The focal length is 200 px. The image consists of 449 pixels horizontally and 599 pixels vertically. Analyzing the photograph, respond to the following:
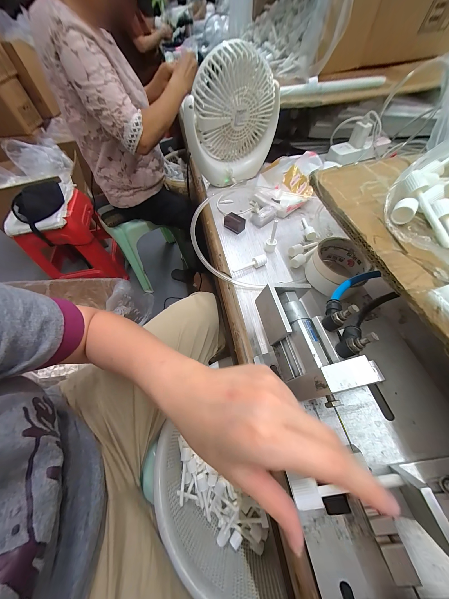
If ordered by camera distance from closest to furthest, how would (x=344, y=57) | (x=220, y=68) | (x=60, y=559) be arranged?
(x=60, y=559)
(x=220, y=68)
(x=344, y=57)

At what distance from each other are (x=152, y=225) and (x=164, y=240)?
0.531m

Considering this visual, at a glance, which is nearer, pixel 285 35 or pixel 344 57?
pixel 344 57

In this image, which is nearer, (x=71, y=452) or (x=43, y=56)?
(x=71, y=452)

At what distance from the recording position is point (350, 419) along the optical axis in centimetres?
19.7

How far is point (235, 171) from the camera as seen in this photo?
1.558 ft

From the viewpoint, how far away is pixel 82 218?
100.3 cm

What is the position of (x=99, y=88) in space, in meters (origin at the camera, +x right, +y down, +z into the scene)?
(-0.302, -0.510, 0.481)

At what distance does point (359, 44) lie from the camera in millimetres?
504

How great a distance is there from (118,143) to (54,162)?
74.9cm

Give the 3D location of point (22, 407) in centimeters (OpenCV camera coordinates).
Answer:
(-19.3, 10.3, 19.0)

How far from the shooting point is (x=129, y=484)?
0.973ft

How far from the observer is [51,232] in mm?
866

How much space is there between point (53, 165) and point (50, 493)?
1.453m

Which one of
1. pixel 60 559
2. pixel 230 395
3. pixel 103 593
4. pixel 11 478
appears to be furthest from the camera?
pixel 103 593

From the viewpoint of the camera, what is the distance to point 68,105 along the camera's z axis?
21.59 inches

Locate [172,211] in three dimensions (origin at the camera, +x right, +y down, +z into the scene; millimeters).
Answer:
(-206, -347, 782)

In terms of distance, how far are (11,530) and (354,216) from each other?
413 mm

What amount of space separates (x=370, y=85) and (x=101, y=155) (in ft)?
2.495

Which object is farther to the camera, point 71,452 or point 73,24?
point 73,24

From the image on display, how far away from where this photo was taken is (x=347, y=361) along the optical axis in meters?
0.162

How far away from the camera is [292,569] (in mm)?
175

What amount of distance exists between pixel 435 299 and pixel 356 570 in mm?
220
